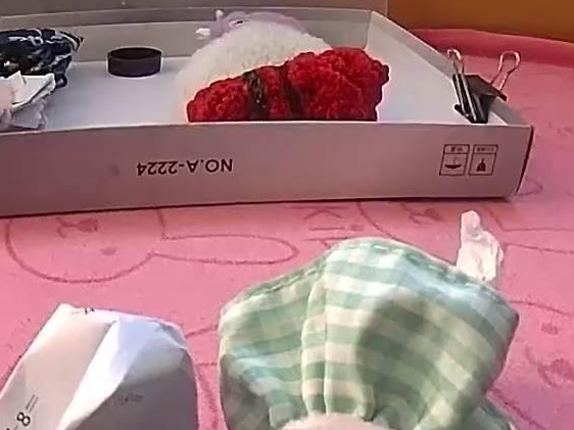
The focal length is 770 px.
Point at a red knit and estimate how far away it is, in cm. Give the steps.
Location: (315, 86)
Edges: (207, 84), (385, 83)
Apparent span = √((385 − 207)² + (84 − 83)²) = 178 px
Actual span ≈ 7.5 cm
Depth = focal length × actual span / apparent span = 770 × 7.5 / 178 = 32.4 cm
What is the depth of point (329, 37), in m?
0.488
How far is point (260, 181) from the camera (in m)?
0.297
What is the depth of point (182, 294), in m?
0.245
